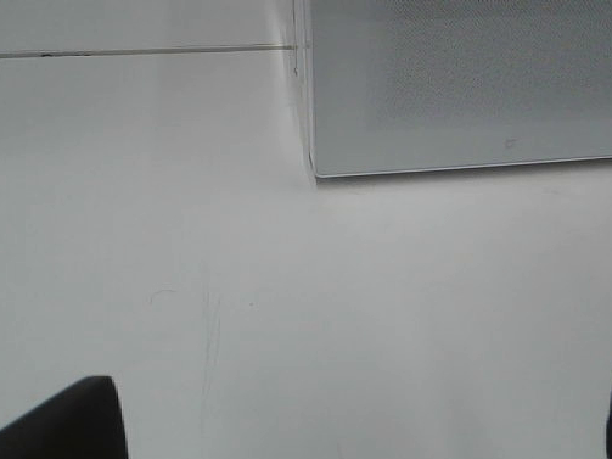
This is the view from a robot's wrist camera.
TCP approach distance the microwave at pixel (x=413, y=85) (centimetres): 37.3
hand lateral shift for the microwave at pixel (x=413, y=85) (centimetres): right: 3.5
